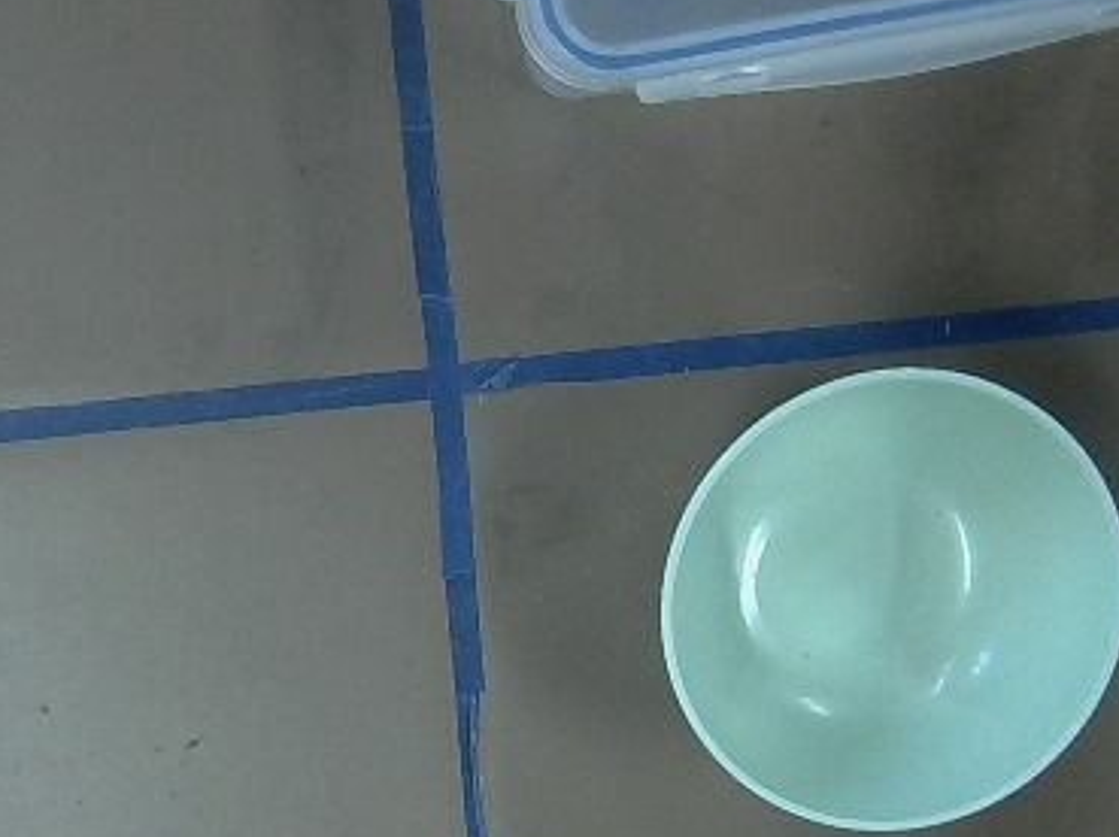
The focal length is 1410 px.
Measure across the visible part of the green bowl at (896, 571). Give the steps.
Actual size ≈ 13.5 cm
Edge pixels: (682, 706), (1108, 493)
Size in the image = sqrt((1108 - 682)^2 + (706 - 493)^2) = 476 px
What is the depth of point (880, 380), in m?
0.40
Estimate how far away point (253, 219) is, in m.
0.44
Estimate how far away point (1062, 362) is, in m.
0.45
